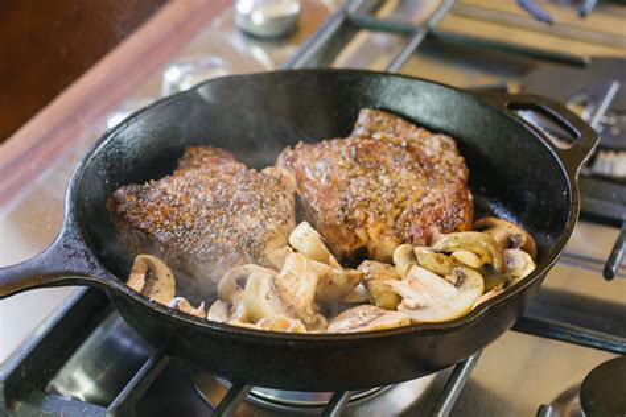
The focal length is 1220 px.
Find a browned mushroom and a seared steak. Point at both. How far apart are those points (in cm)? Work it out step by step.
Browned mushroom: pixel (367, 320), depth ≈ 67.5 cm
Seared steak: pixel (382, 186), depth ≈ 77.4 cm
Offset in the image plane ≈ 7.7 cm
Depth offset = 77.4 − 67.5 = 9.9 cm
Total distance = √(offset in the image plane² + depth offset²) = √(7.7² + 9.9²) = 12.5 cm
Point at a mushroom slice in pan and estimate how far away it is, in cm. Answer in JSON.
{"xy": [437, 294], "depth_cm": 69.3}
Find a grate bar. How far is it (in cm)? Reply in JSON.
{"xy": [466, 40], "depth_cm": 98.4}
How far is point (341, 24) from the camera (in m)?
1.02
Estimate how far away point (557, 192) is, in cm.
76.4
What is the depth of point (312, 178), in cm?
78.4
